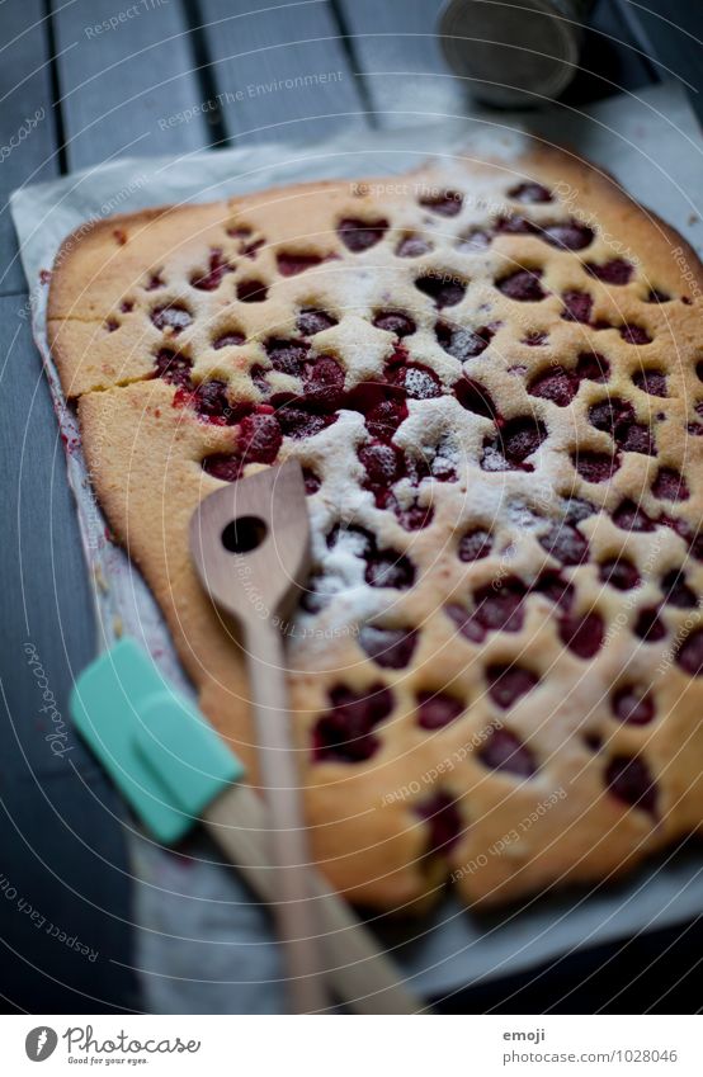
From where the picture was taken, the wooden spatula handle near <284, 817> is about 69.1 cm away.
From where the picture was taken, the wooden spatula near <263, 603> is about 72.2 cm away.
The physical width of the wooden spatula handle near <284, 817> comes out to 1.5 cm.
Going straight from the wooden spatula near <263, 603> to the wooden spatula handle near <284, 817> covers 10.1 cm.
